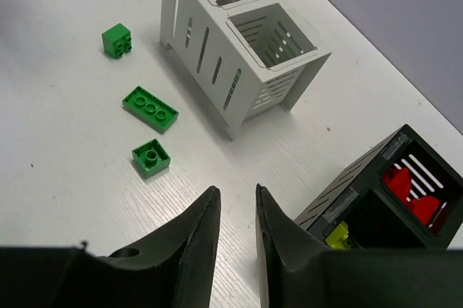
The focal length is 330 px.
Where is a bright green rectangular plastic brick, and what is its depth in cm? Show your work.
Location: (150, 157)
Endpoints: (144, 144), (158, 171)
Apparent size = √((158 - 144)² + (171 - 144)²) = 30 px
True size ≈ 3.7 cm
Depth = focal length × true size / apparent size = 330 × 3.7 / 30 = 40.7 cm
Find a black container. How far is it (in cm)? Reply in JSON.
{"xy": [359, 200], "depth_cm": 29.7}
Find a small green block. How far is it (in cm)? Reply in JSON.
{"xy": [140, 103], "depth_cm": 41.5}
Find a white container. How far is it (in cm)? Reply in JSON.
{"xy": [249, 51], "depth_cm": 33.6}
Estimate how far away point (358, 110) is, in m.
0.523
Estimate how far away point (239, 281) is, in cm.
36.6
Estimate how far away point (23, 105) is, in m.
0.380
